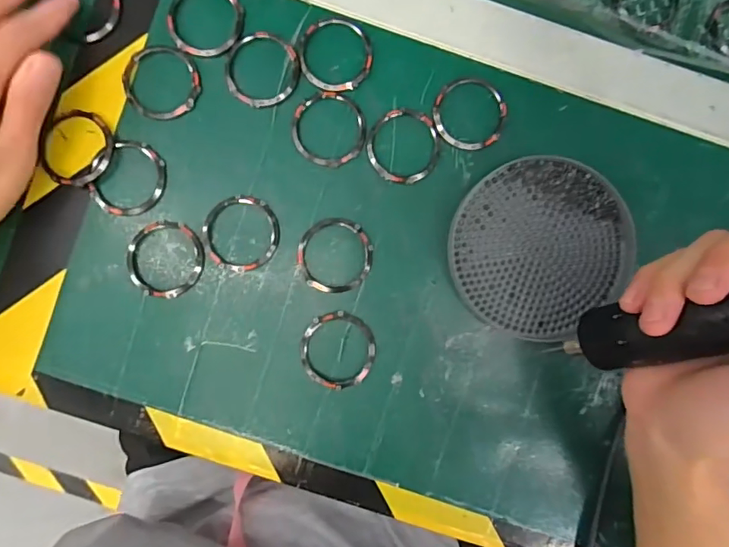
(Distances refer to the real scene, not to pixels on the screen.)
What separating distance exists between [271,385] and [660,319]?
0.736 feet

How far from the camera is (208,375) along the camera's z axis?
0.327m

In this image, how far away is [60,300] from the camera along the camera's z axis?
32.4 cm

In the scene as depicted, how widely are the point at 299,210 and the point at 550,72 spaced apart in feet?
0.626

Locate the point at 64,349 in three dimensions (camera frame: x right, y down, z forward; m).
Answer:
(-0.190, 0.048, 0.325)

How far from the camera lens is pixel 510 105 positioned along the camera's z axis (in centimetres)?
32.4

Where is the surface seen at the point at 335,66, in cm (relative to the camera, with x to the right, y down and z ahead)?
(-1.8, -13.4, 32.4)

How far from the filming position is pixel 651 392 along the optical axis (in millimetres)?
236

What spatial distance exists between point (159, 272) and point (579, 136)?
0.945 ft

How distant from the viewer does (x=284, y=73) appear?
32.4 centimetres

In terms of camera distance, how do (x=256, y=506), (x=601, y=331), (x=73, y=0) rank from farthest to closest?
(x=256, y=506), (x=73, y=0), (x=601, y=331)

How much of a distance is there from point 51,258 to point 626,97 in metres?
0.394

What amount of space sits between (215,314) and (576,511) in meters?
0.267

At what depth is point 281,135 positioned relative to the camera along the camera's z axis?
0.325 metres

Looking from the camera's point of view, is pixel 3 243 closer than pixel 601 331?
No

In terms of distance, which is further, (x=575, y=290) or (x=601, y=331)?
(x=575, y=290)

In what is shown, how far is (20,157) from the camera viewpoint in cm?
29.1

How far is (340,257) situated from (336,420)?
0.346 ft

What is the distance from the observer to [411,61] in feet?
1.069

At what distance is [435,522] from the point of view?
0.326 meters

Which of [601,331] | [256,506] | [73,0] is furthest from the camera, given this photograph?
[256,506]

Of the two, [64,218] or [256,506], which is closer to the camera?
[64,218]

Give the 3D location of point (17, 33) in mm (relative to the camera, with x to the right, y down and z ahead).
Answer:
(-194, -134, 284)
